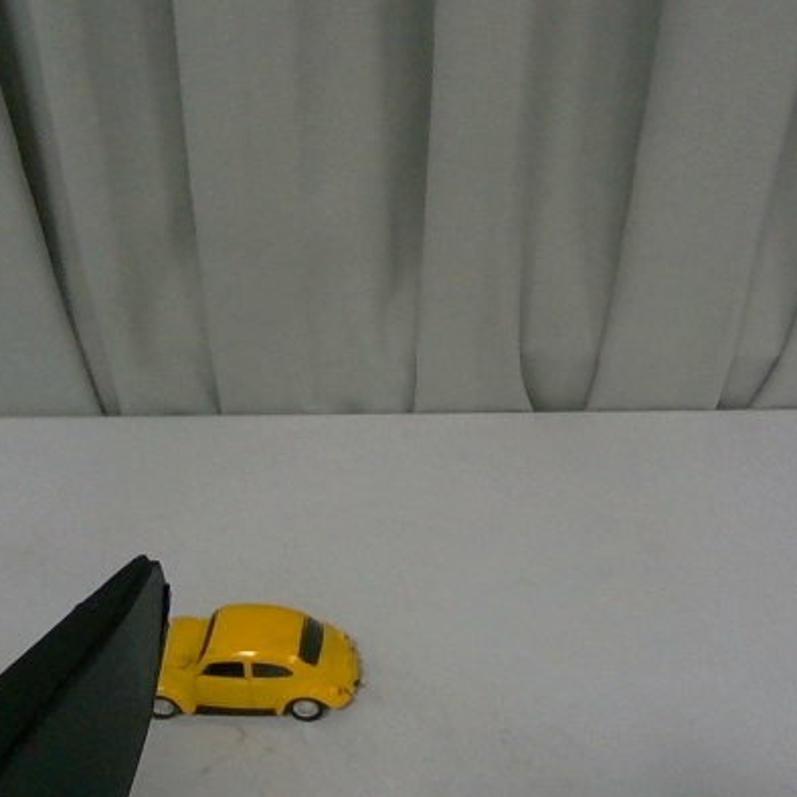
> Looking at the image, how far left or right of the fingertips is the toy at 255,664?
6.9 centimeters to the left
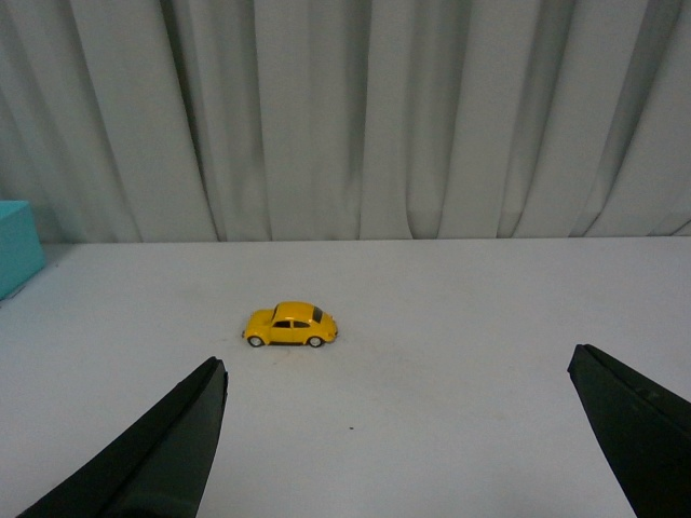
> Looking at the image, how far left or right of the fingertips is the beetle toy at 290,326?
6.7 centimeters to the left
